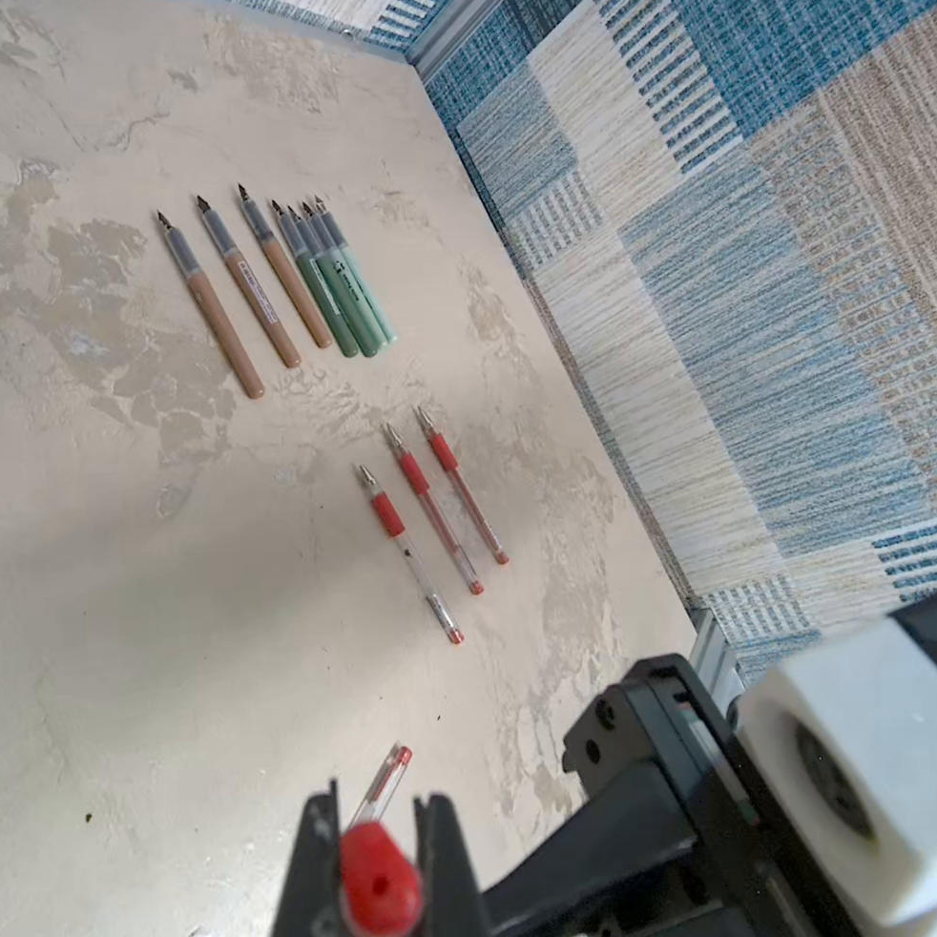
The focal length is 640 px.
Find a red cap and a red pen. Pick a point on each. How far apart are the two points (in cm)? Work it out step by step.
Red cap: at (382, 885), depth ≈ 7.5 cm
Red pen: at (439, 445), depth ≈ 51.9 cm
Difference in the image plane ≈ 7.6 cm
Depth difference = 51.9 - 7.5 = 44.4 cm
Total distance = √(difference in the image plane² + depth difference²) = √(7.6² + 44.4²) = 45.0 cm
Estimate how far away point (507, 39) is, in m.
0.74
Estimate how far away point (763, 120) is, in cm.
62.6
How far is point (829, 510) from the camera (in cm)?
68.9
